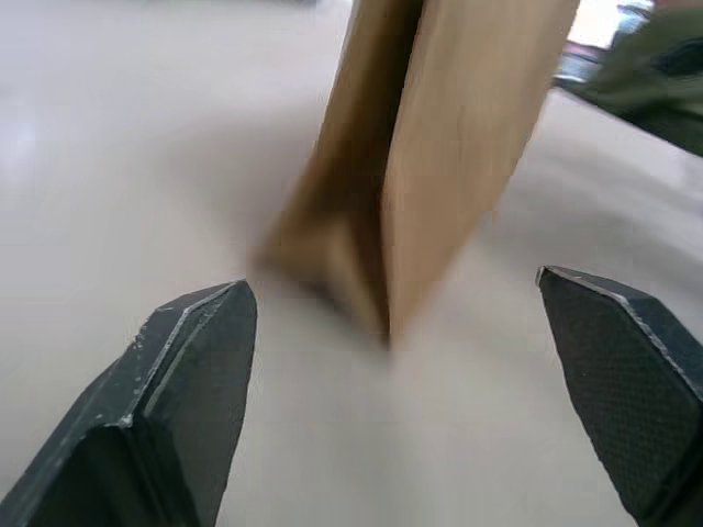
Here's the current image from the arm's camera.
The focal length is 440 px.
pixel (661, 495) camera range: 6 cm
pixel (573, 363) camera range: 9 cm
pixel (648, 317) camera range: 7 cm
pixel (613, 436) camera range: 7 cm
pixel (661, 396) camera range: 6 cm
